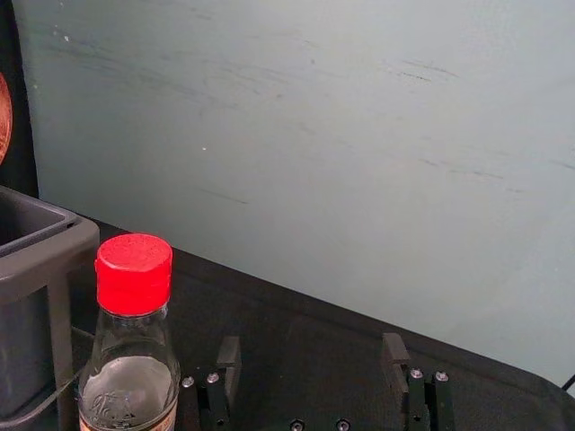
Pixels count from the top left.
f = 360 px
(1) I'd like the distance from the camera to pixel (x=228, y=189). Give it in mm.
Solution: The camera is 737 mm from pixel (x=228, y=189).
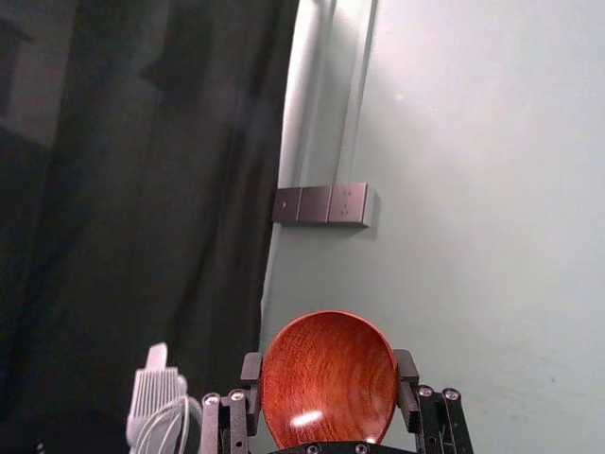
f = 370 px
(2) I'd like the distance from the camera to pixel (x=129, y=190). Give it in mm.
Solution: The camera is 791 mm from pixel (x=129, y=190).
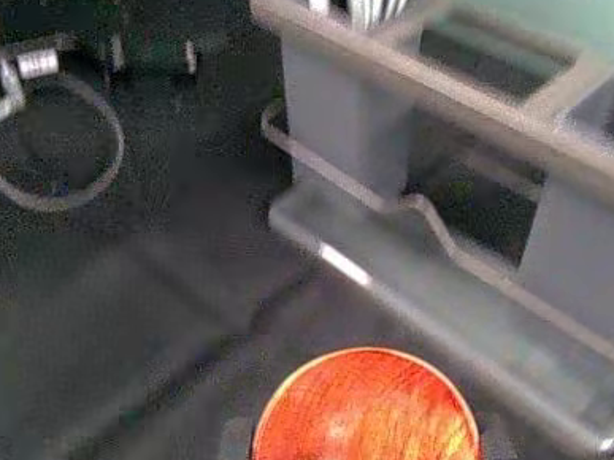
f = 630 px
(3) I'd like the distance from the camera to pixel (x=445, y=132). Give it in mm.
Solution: The camera is 477 mm from pixel (x=445, y=132).
